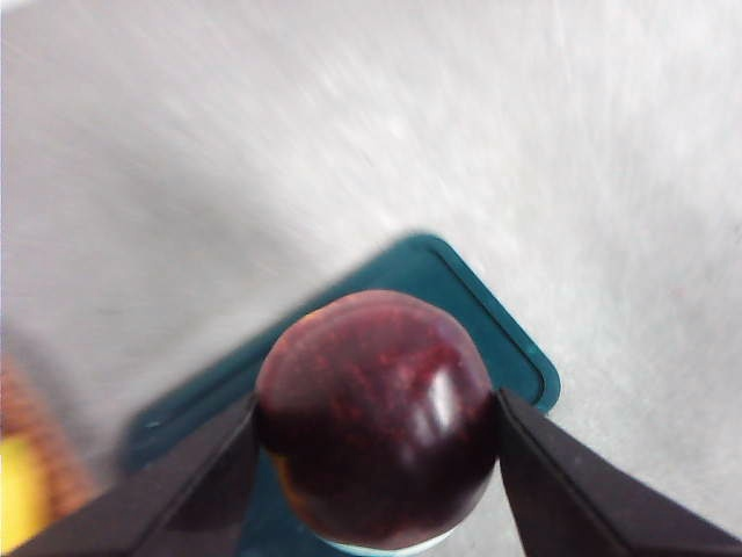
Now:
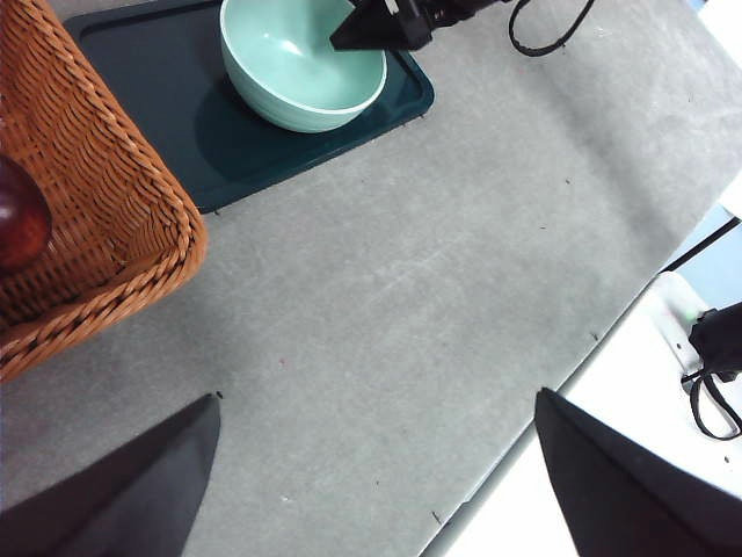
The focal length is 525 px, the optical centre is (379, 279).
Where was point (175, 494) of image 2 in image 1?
on the gripper
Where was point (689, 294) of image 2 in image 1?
out of view
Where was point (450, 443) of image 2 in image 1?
out of view
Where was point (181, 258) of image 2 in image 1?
out of view
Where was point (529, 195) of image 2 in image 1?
[705, 502]
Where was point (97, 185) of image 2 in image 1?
out of view
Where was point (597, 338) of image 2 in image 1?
out of view
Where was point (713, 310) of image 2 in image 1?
out of view
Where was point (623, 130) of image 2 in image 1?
out of view
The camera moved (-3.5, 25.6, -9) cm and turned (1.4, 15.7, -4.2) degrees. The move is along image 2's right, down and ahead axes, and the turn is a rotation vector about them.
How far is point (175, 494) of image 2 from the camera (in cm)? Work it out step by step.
Same point in image 1: it moves with the camera, so can't triangulate
Estimated depth ≈ 10.0 cm
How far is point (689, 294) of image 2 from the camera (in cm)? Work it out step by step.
Same point in image 1: out of view, so can't triangulate
Estimated depth ≈ 54.6 cm
